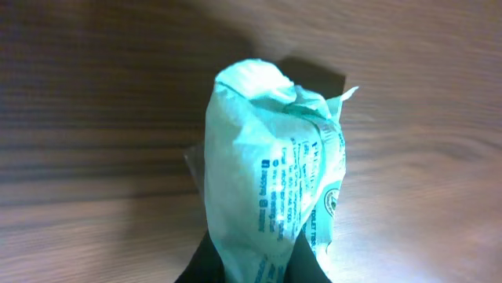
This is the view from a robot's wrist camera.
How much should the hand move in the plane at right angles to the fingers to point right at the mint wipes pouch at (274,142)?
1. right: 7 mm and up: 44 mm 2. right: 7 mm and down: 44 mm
1. right: 7 mm and up: 44 mm
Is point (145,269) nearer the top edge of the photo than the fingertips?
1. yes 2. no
2. no
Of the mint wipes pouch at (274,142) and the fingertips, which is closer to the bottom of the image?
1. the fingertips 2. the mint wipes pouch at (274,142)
1. the fingertips
